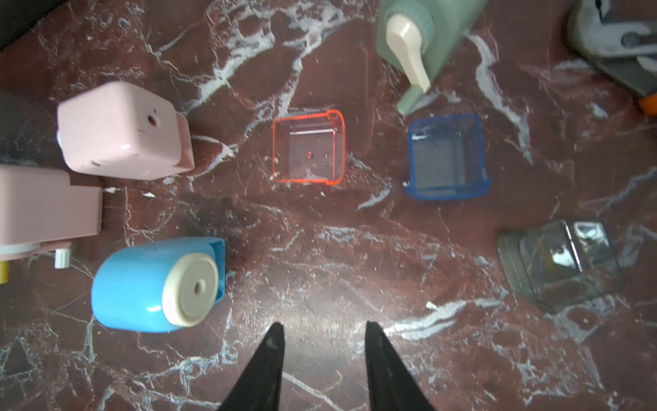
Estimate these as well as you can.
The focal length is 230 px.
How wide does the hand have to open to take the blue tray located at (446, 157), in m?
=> 0.061 metres or so.
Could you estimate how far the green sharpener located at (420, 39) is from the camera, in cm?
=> The depth is 14.4 centimetres.
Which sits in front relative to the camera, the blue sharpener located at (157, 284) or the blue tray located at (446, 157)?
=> The blue sharpener is closest.
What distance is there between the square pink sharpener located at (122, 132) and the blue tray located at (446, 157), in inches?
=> Looks like 10.0 inches.
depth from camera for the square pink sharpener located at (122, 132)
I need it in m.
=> I'd say 0.164 metres.
